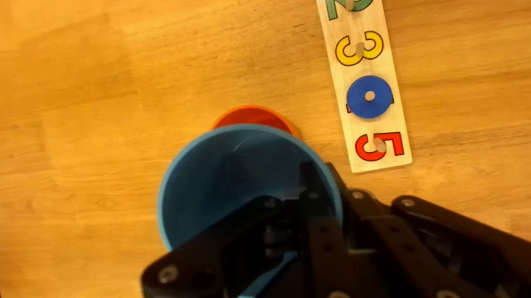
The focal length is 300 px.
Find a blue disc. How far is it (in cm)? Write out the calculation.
Location: (359, 102)
Edge pixels: (346, 97), (393, 97)
Span in the image = 393 − 346 = 47 px
Real span ≈ 3.9 cm
Depth = focal length × real span ÷ span in the image = 300 × 3.9 ÷ 47 = 24.9 cm
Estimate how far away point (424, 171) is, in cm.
28.4
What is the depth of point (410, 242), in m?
0.091
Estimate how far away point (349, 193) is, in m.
0.131
